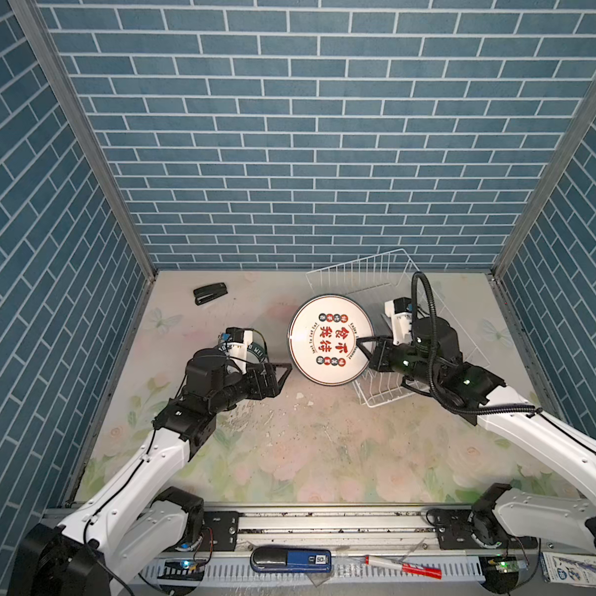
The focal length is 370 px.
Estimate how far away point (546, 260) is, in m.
1.04
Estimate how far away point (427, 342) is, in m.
0.59
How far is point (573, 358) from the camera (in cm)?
92.8
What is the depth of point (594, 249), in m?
0.85
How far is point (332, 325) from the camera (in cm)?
80.3
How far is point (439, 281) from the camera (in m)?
1.21
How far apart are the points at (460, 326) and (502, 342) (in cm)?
20.9
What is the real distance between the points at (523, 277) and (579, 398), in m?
0.40
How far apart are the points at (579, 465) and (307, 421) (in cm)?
57.7
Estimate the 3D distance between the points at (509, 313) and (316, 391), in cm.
70.4
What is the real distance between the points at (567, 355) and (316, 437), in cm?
68.0
